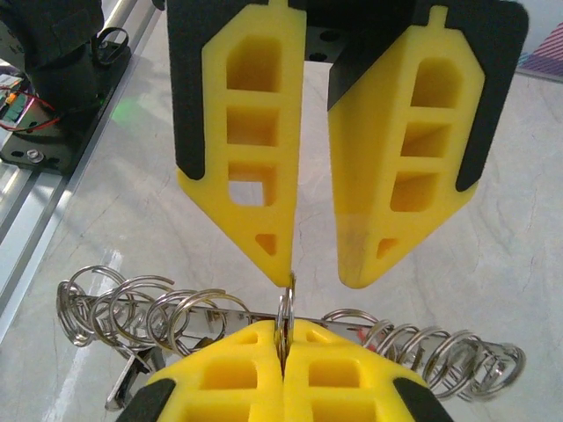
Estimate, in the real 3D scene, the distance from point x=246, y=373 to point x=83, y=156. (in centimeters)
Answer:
36.3
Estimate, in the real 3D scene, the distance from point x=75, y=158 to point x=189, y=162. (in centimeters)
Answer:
33.8
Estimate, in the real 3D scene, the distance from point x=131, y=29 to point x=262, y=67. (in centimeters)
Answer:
48.9
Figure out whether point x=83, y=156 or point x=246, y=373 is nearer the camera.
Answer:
point x=246, y=373
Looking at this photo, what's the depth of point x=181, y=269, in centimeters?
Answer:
31.9
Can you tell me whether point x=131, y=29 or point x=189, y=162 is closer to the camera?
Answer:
point x=189, y=162
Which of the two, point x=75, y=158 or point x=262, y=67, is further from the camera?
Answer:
point x=75, y=158
